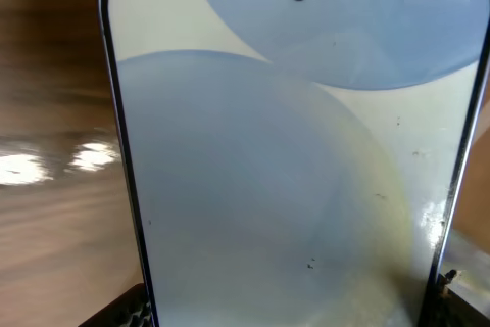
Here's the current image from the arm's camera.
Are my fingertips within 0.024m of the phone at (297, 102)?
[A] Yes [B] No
[B]
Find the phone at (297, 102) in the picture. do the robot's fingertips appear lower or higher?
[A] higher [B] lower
[B]
